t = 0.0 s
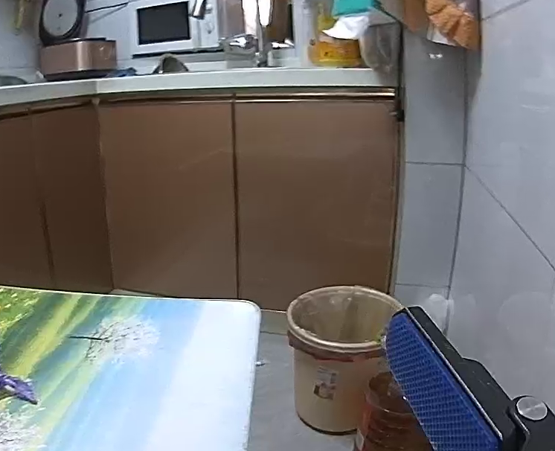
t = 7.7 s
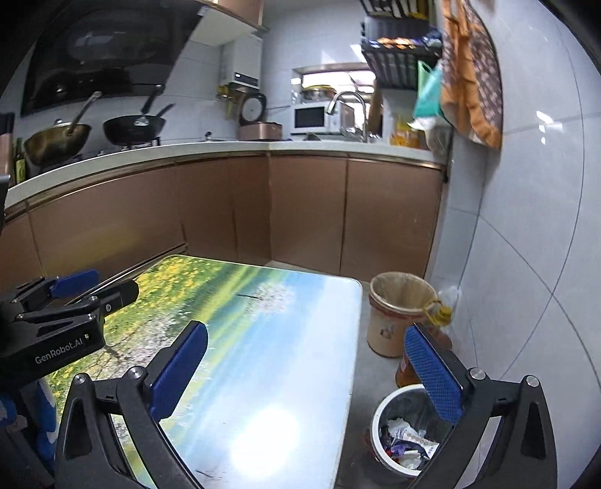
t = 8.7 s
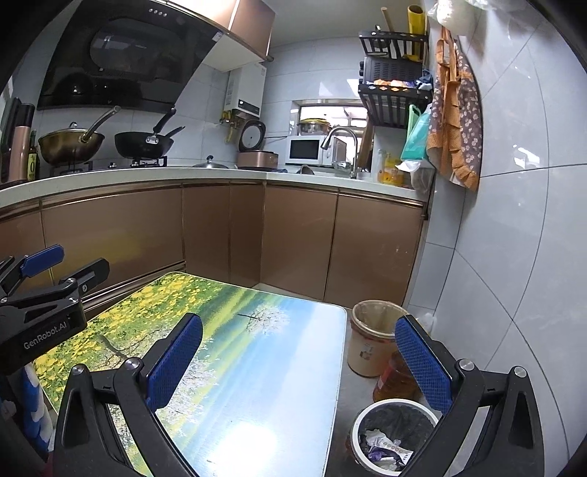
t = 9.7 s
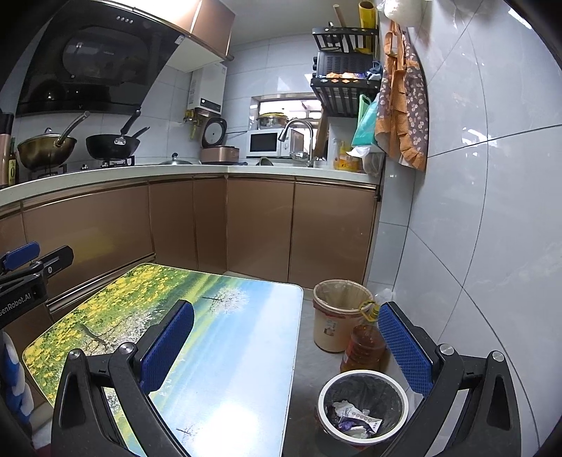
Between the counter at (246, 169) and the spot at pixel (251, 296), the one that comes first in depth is the spot at pixel (251, 296).
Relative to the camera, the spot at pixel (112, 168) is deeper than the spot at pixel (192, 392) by 30 centimetres.
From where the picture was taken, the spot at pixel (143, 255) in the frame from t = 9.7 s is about 78 centimetres away.
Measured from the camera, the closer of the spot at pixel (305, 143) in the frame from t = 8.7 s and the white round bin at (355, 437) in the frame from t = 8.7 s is the white round bin at (355, 437) in the frame from t = 8.7 s.
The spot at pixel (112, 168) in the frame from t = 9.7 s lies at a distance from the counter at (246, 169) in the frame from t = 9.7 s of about 79 centimetres.
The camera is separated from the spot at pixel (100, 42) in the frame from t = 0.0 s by 158 centimetres.
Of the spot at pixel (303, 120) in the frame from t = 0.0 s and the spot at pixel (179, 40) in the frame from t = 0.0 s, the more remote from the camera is the spot at pixel (179, 40) in the frame from t = 0.0 s.
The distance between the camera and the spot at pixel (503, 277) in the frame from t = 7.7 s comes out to 43 centimetres.
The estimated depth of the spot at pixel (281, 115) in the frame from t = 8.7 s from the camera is 172 centimetres.
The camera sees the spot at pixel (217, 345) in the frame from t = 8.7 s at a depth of 40 centimetres.
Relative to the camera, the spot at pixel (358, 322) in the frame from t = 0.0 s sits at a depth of 113 centimetres.
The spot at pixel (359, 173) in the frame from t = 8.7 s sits 157 centimetres from the camera.
